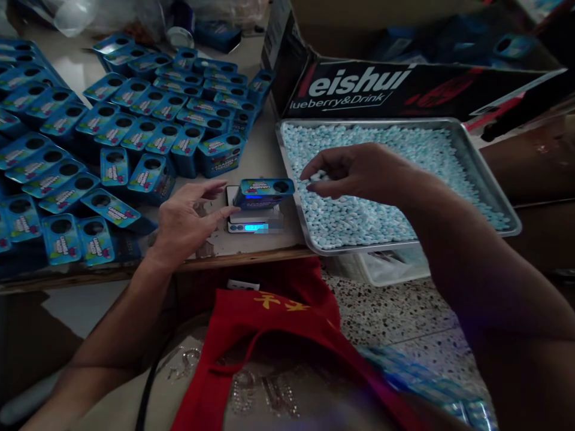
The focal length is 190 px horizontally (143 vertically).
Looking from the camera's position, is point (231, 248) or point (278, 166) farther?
point (278, 166)

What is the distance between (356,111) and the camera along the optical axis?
485 millimetres

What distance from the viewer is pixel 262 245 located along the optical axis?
0.361 m

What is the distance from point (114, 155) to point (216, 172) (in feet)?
0.559

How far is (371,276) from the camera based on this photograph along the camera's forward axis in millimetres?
969

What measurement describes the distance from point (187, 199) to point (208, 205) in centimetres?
14.1

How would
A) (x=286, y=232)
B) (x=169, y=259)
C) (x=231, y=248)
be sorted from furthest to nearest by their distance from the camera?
(x=286, y=232), (x=231, y=248), (x=169, y=259)

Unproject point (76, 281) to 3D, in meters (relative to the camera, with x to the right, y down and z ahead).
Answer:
(-0.319, 0.135, 0.220)

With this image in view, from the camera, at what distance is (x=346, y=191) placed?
0.229m

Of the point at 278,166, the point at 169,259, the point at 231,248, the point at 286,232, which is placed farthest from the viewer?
the point at 278,166

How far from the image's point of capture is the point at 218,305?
0.798ft

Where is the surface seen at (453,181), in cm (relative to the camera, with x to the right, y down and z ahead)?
(38.9, -10.8, 59.2)

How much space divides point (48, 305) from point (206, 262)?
609 millimetres

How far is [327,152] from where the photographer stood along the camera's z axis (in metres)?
0.239

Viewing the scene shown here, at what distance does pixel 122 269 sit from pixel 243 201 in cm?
24.9

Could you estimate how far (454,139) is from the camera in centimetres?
62.3

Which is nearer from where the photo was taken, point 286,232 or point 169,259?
point 169,259

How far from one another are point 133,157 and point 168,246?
20.4cm

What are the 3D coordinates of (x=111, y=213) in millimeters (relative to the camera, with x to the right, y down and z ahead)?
(-231, -4, 205)

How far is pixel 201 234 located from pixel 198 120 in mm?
255

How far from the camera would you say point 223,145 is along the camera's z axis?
0.297 metres

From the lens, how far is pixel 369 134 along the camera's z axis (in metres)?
0.538
